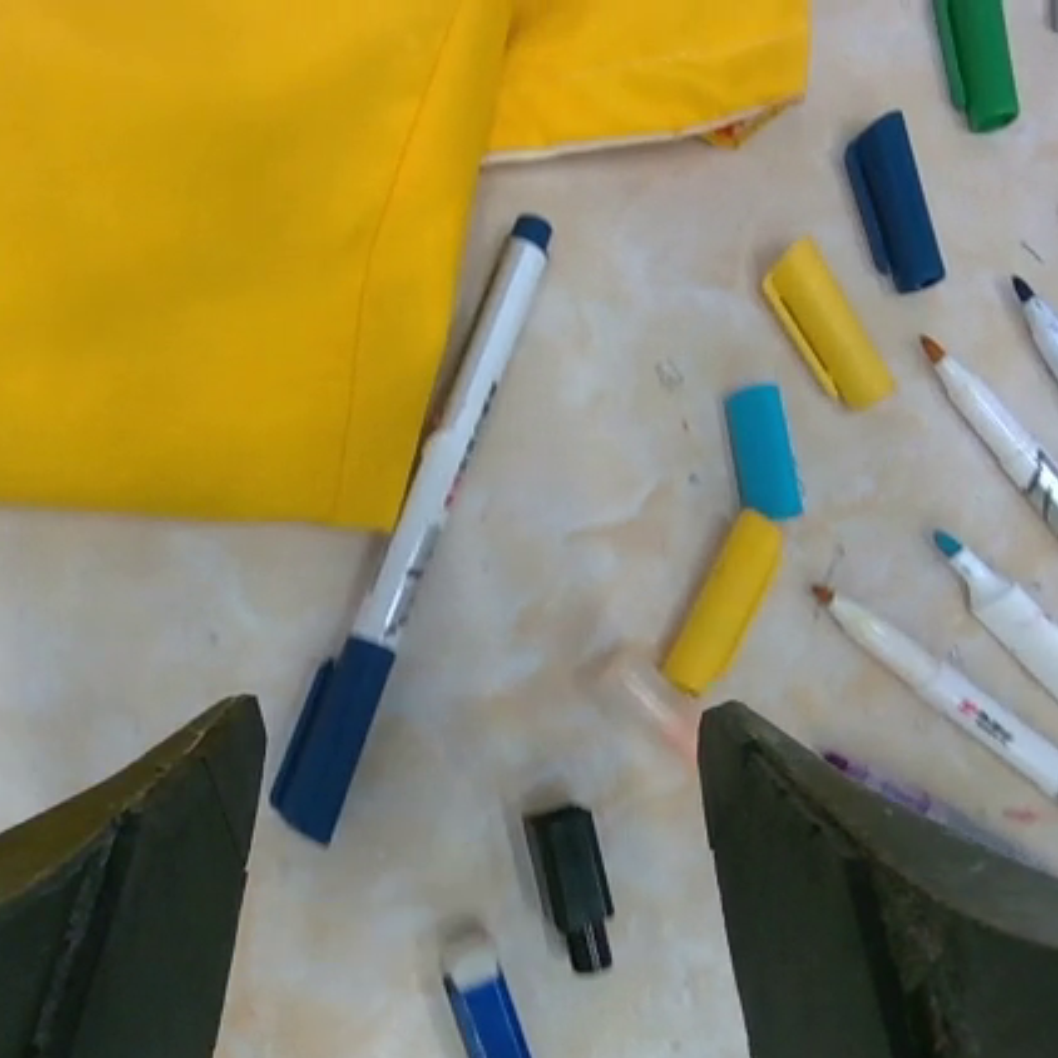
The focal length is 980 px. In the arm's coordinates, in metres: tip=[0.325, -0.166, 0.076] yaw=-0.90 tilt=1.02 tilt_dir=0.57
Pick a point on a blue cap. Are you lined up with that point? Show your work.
Blue cap: at (347, 690)
Going straight down, the gripper lands at: (442, 733)
Error right in the image: about -0.022 m
Error up in the image: about 0.008 m
Image right, in the arm's axes = (cos(yaw), sin(yaw)) = (cos(-0.90), sin(-0.90)) = (0.622, -0.783)
Image up, in the arm's axes = (-sin(yaw), cos(yaw)) = (0.783, 0.622)
Move = error right * image right + error up * image up = -0.022 * (0.622, -0.783) + 0.008 * (0.783, 0.622) = (-0.007, 0.022) m
Goal = tip + move = (0.325, -0.166) + (-0.007, 0.022) = (0.318, -0.144) m
Length of the move = sqrt((-0.007)^2 + 0.022^2) = 0.023 m
Lined up (within 0.02 m)? 0.023 >= 0.02, so no
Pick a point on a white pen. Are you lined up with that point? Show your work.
White pen: at (931, 678)
Going straight down, the gripper lands at: (442, 733)
Error right in the image: about 0.111 m
Error up in the image: about 0.013 m
Image right, in the arm's axes = (cos(yaw), sin(yaw)) = (cos(-0.90), sin(-0.90)) = (0.622, -0.783)
Image up, in the arm's axes = (-sin(yaw), cos(yaw)) = (0.783, 0.622)
Move = error right * image right + error up * image up = 0.111 * (0.622, -0.783) + 0.013 * (0.783, 0.622) = (0.079, -0.079) m
Goal = tip + move = (0.325, -0.166) + (0.079, -0.079) = (0.404, -0.245) m
Length of the move = sqrt(0.079^2 + (-0.079)^2) = 0.112 m
Lined up (within 0.02 m)? 0.112 >= 0.02, so no
